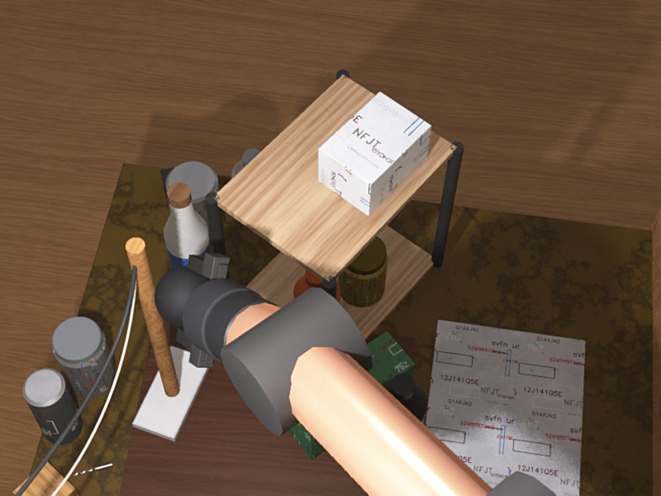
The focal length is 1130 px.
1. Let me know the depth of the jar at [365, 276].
approximately 5.1 ft
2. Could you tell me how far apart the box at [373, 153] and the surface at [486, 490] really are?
approximately 1.9 ft
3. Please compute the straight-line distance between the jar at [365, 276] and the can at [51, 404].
approximately 1.5 ft
